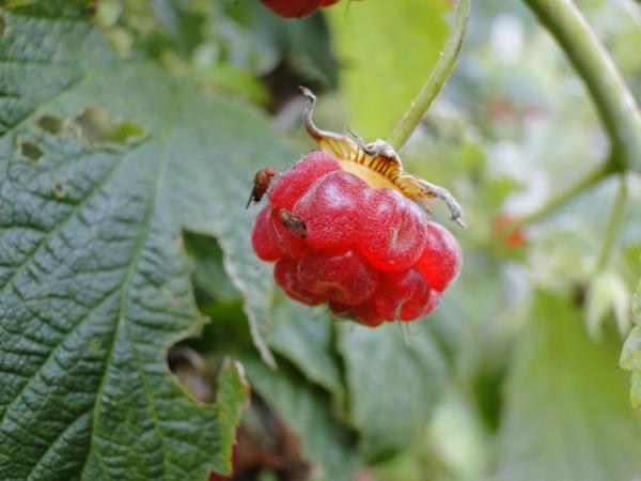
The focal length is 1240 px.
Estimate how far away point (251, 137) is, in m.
0.134
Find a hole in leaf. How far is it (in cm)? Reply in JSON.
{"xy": [106, 128], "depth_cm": 14.4}
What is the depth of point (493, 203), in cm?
18.0
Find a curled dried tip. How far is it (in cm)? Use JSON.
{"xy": [310, 114], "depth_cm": 10.2}
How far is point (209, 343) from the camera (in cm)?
13.1
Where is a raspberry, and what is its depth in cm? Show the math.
Pixel: (357, 232)
Endpoints: (265, 170), (440, 292)
Apparent size = √((440 − 265)² + (292 − 170)²) = 213 px
Physical size ≈ 1.7 cm
Depth = focal length × physical size ÷ apparent size = 1240 × 1.7 ÷ 213 = 9.9 cm
